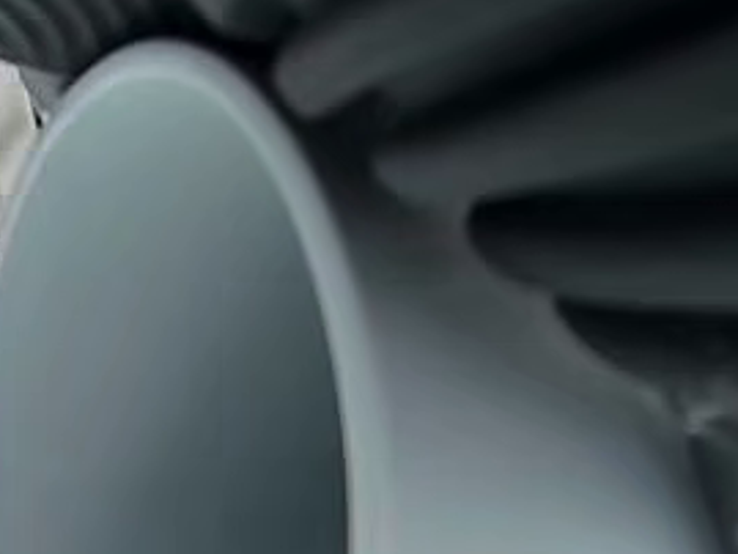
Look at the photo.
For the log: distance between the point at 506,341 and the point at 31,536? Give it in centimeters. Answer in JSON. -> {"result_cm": 8}
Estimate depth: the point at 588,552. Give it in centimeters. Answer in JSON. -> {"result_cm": 7}
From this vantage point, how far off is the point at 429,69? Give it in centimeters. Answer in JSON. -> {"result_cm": 6}
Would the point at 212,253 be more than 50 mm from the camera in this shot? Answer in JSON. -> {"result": true}
